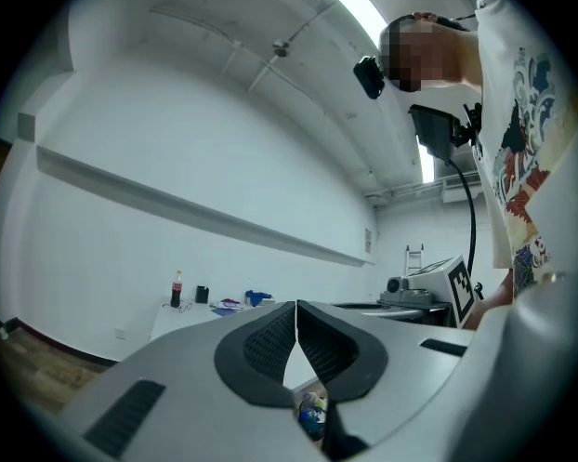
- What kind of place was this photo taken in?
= It was taken indoors, in a plain room with white walls and a high ceiling with strip lights.
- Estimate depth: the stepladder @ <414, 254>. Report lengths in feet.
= 8.7
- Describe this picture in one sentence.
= A wide-angle view past a gripper's dark jaws shows a white-walled room with a cola bottle and other items on a table, and a person in a patterned white shirt with a blurred face standing on the right.
